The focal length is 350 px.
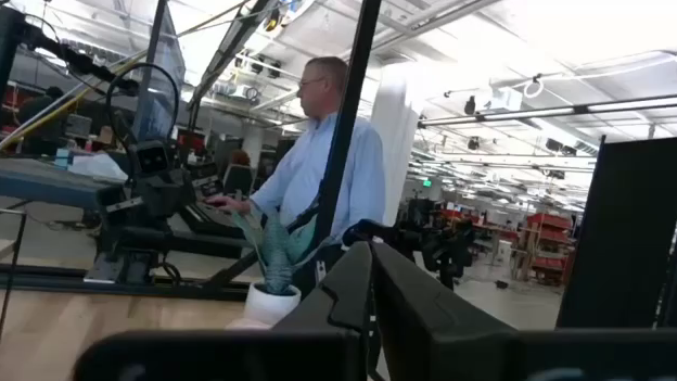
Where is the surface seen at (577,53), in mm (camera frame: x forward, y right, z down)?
(3370, 2309, -1318)

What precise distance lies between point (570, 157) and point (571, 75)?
1384 mm

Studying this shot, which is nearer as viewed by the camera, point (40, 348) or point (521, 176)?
point (40, 348)

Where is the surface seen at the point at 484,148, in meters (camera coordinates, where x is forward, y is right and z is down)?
(4.781, 1.989, -0.574)

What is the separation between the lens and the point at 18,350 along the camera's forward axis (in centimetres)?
41.8

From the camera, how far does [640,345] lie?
34 mm

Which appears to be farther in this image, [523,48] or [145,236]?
[523,48]

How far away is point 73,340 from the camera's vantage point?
1.518ft

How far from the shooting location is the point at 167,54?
3.329 feet

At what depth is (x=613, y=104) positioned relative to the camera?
393.8 cm

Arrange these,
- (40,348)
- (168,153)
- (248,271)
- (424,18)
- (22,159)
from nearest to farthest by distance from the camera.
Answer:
(40,348) → (168,153) → (248,271) → (22,159) → (424,18)

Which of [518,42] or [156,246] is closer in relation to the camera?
[156,246]

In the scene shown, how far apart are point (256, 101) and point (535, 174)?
3.861m

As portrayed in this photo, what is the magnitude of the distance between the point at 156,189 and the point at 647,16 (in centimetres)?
374.2

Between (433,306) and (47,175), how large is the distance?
1.166m

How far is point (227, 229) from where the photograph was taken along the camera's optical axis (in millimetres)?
1001

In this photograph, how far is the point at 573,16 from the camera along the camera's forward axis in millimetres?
2927

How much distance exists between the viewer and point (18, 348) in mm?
421

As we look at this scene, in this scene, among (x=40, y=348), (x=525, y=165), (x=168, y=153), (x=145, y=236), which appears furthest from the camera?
(x=525, y=165)

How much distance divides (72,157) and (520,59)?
394.3 cm

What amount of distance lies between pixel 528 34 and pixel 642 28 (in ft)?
2.731

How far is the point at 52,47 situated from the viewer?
0.922 metres

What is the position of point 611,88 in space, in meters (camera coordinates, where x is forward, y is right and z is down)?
(3.717, 2.911, -1.087)
